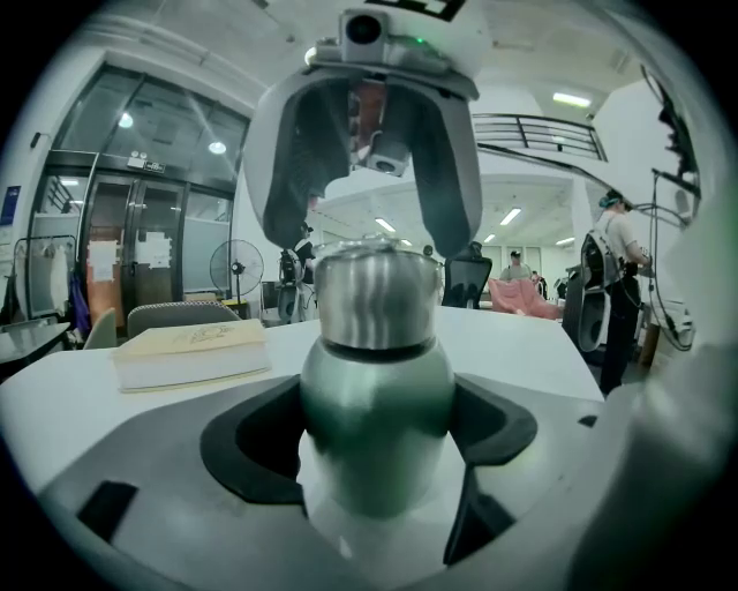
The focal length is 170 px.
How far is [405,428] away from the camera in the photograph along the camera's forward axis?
0.06m

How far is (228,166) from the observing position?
2276mm

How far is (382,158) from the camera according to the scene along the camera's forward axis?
11.6 centimetres

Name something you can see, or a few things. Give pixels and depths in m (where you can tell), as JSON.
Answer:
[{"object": "pale book", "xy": [189, 353]}, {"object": "white table", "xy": [519, 346], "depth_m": 0.234}]

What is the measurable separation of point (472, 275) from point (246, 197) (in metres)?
3.63

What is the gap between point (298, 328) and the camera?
15.57 inches

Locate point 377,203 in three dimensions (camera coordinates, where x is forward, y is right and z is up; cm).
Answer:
(317.2, 11.2, 174.7)

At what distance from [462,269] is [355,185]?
2479mm

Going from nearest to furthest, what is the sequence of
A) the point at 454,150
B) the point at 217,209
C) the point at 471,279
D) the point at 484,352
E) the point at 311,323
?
1. the point at 454,150
2. the point at 484,352
3. the point at 311,323
4. the point at 471,279
5. the point at 217,209

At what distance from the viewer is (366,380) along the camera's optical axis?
63 millimetres

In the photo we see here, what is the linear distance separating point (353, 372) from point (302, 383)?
33 mm

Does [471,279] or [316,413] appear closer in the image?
[316,413]

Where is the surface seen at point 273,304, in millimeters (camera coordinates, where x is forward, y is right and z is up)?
(2675, -1634, -183)

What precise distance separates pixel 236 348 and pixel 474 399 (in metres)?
0.24

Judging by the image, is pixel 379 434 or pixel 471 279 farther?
pixel 471 279

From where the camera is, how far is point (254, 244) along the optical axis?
8.824ft

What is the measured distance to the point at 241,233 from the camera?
2.48 meters

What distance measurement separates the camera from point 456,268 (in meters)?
1.33
